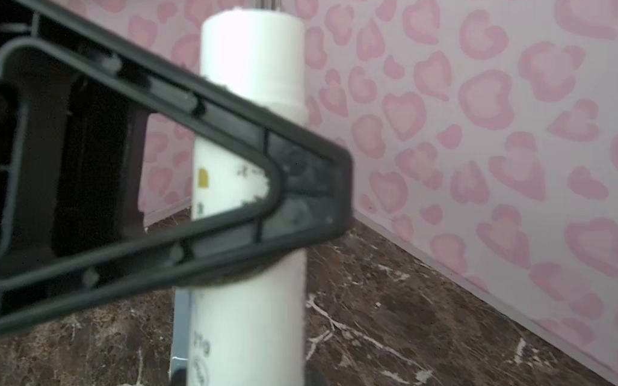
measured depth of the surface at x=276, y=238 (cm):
8
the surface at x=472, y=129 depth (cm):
58
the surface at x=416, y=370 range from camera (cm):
53
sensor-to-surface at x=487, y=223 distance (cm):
62
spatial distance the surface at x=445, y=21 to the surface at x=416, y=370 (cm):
41
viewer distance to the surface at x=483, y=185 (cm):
60
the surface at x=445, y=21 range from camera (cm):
55
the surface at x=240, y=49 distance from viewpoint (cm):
8
